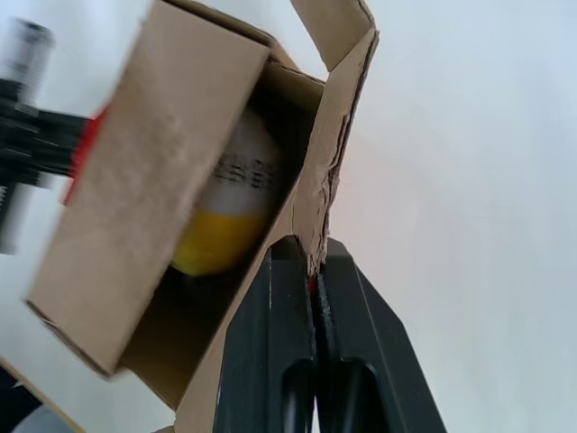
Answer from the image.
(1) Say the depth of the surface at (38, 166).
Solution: 7.0 in
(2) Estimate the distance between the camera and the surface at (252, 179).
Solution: 5.9 in
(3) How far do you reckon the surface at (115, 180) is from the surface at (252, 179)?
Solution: 2.1 in
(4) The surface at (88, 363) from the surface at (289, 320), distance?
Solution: 4.2 in
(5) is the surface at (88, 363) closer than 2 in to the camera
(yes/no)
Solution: no
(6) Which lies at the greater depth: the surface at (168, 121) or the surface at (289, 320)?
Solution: the surface at (168, 121)
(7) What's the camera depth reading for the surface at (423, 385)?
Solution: 2.3 in
